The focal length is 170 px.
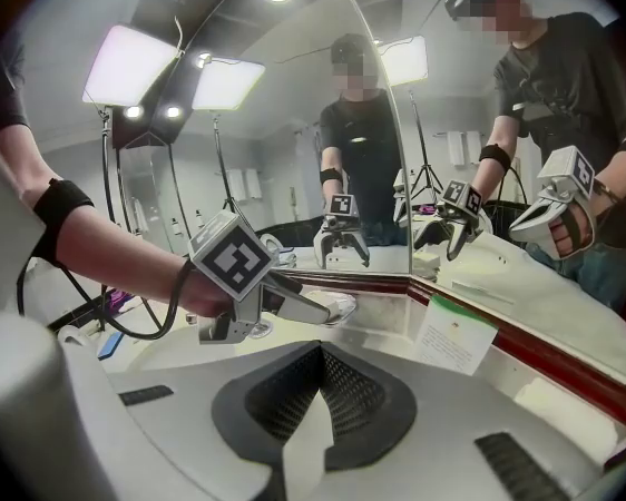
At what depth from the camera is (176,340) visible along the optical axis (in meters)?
0.401

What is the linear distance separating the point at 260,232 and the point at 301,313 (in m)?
2.005

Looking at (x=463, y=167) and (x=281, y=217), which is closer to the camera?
(x=463, y=167)

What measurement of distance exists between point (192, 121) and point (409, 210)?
6.596 feet

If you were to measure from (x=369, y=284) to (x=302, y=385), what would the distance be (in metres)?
0.235

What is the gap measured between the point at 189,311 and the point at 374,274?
28.6cm

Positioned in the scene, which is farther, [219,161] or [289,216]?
[289,216]

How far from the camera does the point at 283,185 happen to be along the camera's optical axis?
206.2cm

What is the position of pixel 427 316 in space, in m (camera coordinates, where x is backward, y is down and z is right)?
(-0.184, 0.088, 0.151)

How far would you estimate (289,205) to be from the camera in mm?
2134

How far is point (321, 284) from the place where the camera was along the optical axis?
0.350 m

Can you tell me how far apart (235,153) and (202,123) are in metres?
0.523

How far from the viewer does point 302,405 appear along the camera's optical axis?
0.079 meters

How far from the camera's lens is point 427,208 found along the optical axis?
1.426 m

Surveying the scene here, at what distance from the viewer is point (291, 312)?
218mm

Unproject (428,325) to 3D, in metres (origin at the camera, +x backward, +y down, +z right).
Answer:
(-0.179, 0.099, 0.151)

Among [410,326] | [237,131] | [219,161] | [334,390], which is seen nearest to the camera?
[334,390]

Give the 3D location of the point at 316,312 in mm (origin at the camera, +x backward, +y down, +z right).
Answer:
(-237, 91, 5)

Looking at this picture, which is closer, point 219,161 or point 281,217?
point 219,161

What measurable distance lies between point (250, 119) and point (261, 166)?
0.599 m

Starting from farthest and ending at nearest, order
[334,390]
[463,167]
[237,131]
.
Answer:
[237,131] → [463,167] → [334,390]

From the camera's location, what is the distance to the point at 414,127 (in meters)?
1.308

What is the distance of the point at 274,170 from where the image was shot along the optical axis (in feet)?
6.676
